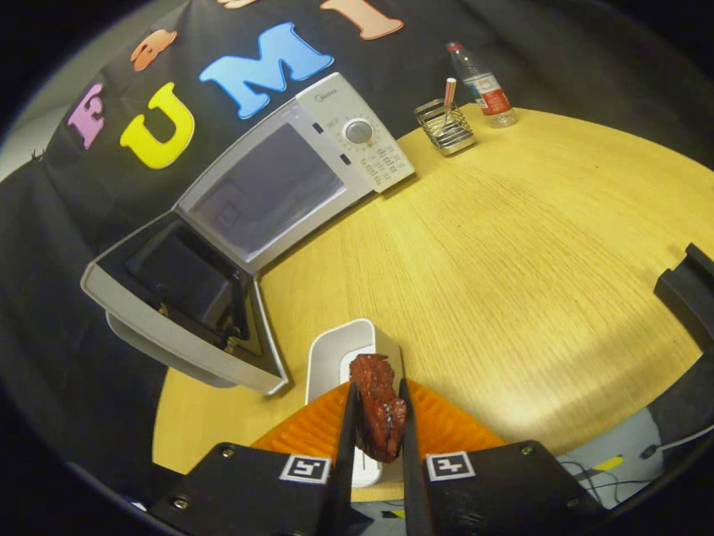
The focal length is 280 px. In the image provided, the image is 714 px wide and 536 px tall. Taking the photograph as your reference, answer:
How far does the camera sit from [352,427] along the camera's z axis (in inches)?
3.80

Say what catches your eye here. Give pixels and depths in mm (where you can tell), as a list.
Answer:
- white tray (336, 358): 244 mm
- dial (359, 130): 363 mm
- wooden table (506, 249): 222 mm
- orange ridged mat (443, 422): 94 mm
- microwave (303, 172): 429 mm
- wire holder (445, 125)

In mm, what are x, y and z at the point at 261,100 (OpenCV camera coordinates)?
(-300, -580, 653)

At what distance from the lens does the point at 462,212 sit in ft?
0.967

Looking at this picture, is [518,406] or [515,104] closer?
[518,406]

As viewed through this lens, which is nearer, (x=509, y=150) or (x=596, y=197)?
(x=596, y=197)

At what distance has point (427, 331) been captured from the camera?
224mm

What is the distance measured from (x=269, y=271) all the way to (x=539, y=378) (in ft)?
1.653

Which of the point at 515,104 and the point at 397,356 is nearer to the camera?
the point at 397,356

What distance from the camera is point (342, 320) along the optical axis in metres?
0.303

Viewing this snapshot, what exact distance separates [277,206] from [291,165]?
9.7 cm

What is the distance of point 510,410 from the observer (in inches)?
5.40

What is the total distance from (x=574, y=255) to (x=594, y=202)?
0.252 feet

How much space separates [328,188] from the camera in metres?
0.457

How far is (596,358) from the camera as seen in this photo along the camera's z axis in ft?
0.386

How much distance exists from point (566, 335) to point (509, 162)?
10.94 inches

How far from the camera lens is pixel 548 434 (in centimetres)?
10.8

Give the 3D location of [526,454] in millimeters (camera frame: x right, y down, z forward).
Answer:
(52, 68, 55)
